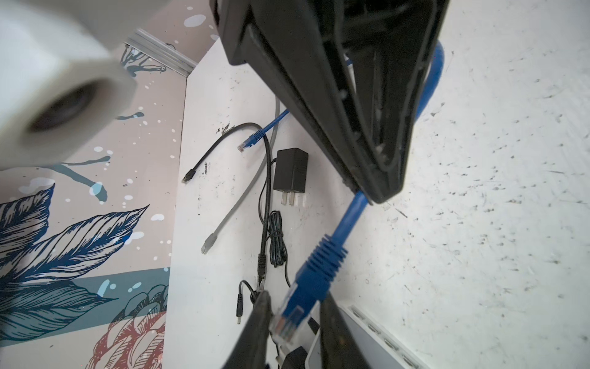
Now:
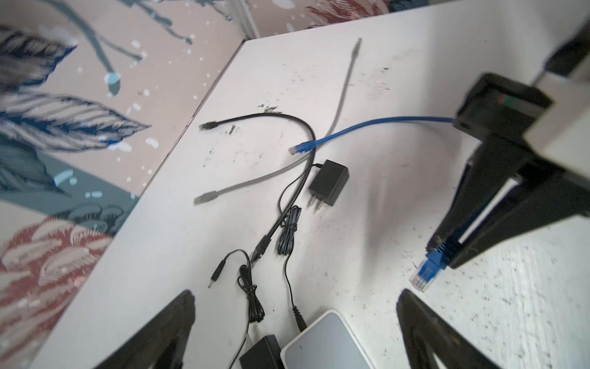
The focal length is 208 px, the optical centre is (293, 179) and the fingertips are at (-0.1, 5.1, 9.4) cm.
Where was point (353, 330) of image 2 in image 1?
[363, 314]
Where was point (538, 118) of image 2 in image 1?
out of view
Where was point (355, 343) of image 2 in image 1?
[370, 333]
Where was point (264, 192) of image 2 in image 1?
[248, 211]
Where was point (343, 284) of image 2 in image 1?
[341, 267]
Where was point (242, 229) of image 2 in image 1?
[244, 256]
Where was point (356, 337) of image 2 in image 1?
[369, 321]
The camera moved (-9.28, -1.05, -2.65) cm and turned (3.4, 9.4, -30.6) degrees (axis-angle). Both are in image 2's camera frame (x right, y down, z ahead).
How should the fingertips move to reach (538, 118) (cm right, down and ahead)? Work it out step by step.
In image 1: out of view, so can't triangulate
Estimated depth ≈ 10.9 cm
Right of the camera ≈ 12.9 cm
Down from the camera ≈ -3.0 cm
From the fingertips = (right, down, depth) - fingertips = (12.9, -3.0, 10.9) - (-0.1, 5.1, 9.4) = (13.0, -8.1, 1.5) cm
Would the fingertips close on that exact spot? no
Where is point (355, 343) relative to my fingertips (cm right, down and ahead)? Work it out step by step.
In image 1: (370, 333)
Lens distortion: small
Without the rotation = (370, 333) rotated by (-3.4, -9.4, 30.6) degrees = (244, 360)
Parallax in x = 244 - 355 = -111 px
Pixels from centre = 244 - 293 = -49 px
Depth = (focal length * move right - pixels from centre * move ahead) / parallax = (208 * (-9.28) - (-49) * (-2.65)) / (-111) = (-1930.24 - 129.85) / (-111) = -2060.09 / (-111) = 18.6 cm
Right of the camera ≈ 5.6 cm
Down from the camera ≈ 13.7 cm
From the fingertips = (right, down, depth) - fingertips = (5.6, 13.7, 18.6) - (-0.1, 5.1, 9.4) = (5.7, 8.6, 9.2) cm
Would the fingertips close on that exact spot? no
